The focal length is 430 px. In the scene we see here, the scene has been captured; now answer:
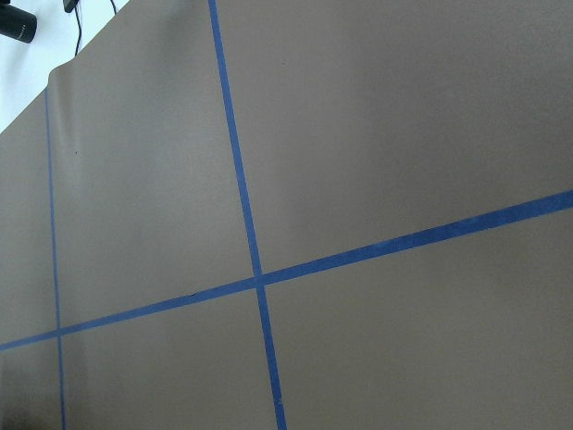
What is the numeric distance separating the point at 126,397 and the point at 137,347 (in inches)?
2.44

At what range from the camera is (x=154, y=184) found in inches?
19.65

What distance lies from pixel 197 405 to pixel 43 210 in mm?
435

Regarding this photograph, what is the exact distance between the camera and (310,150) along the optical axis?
0.36 m

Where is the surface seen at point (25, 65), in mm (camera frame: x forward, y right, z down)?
(1049, -642, -368)

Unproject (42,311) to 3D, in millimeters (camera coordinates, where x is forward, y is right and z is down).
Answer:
(658, -376, 149)

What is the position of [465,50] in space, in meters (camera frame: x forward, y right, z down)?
(0.289, 0.121, -0.112)

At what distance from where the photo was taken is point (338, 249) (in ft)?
1.11

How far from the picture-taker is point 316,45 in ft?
1.20

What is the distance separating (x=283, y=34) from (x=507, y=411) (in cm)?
34.2

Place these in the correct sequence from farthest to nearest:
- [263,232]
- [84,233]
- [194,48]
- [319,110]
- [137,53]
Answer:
1. [84,233]
2. [137,53]
3. [194,48]
4. [263,232]
5. [319,110]

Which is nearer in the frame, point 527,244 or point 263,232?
point 527,244

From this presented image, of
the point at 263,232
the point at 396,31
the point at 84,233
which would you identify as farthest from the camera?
the point at 84,233

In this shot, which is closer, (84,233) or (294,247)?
(294,247)

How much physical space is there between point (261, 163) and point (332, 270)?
0.12m

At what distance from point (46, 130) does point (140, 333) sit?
0.40 metres

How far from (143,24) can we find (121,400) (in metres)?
0.46

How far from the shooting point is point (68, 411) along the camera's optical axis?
586 millimetres

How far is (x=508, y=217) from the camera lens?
0.27m

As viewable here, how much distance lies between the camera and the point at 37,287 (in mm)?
673

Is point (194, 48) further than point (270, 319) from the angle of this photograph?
Yes

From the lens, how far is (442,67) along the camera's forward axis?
0.975 feet

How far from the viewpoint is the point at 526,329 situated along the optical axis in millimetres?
255
